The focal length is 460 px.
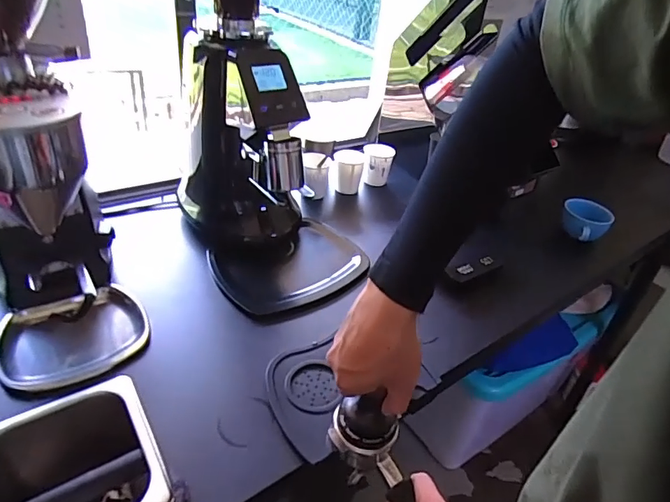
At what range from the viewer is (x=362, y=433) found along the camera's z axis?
475 mm

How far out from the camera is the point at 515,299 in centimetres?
75.7

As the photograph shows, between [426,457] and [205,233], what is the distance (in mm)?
1132

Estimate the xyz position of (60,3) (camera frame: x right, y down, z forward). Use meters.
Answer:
(-0.390, -0.355, 0.645)

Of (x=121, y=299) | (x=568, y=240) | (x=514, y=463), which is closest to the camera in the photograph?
(x=121, y=299)

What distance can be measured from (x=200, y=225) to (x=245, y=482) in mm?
444

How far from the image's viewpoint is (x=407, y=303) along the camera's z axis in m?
0.385

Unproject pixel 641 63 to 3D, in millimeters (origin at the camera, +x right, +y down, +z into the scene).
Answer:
(180, -110, 249)

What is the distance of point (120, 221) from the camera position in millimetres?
837

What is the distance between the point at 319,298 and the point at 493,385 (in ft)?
2.365

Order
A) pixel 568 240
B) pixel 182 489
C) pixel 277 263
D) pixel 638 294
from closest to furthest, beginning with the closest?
pixel 182 489 < pixel 277 263 < pixel 568 240 < pixel 638 294

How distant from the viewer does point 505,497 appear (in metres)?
1.460

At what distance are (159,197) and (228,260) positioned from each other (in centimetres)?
20.8

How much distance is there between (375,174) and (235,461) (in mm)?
689

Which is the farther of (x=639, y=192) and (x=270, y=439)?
(x=639, y=192)

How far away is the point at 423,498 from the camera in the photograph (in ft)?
1.494

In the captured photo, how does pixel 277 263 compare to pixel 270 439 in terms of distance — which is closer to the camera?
pixel 270 439

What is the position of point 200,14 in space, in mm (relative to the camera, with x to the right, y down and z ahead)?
(-268, -474, 890)

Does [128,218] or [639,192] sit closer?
[128,218]

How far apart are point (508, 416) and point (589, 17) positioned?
1586 mm

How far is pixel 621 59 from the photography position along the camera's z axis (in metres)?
0.259

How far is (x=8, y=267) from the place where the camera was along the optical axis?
604 millimetres

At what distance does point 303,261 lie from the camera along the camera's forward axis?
83.4cm
